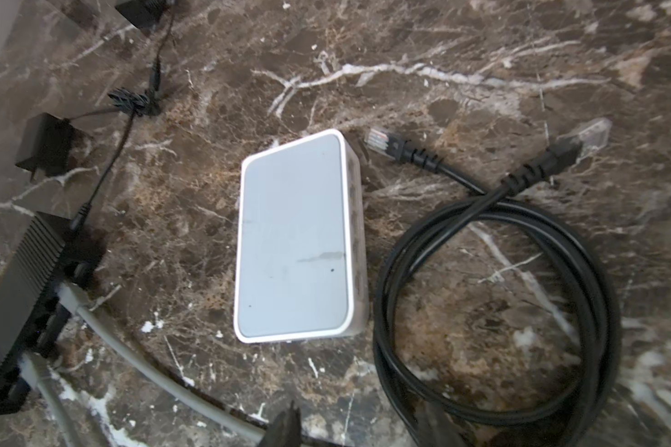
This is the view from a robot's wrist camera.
- Which side, right or left, should the arm veer to deliberately nudge the black adapter at column 145, row 11?
- Left
- As a diptych made by cutting this image in two, which panel shows the black adapter at column 145, row 11, right or left?
- Left
